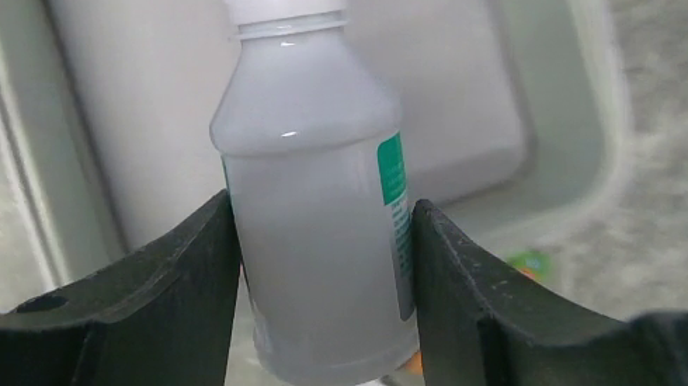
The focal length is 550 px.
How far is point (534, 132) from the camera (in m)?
0.34
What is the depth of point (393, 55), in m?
0.32
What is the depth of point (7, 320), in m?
0.07
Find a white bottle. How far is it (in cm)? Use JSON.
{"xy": [306, 121], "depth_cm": 11.5}
